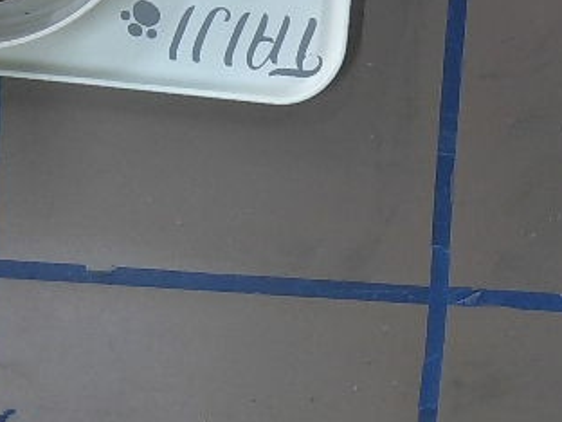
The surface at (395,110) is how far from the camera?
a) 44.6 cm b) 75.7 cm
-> a)
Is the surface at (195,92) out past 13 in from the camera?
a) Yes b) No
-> a)
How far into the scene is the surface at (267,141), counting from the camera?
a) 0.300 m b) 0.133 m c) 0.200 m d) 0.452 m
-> d)
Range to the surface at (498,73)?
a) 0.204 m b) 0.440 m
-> b)
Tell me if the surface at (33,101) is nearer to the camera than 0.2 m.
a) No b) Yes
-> a)
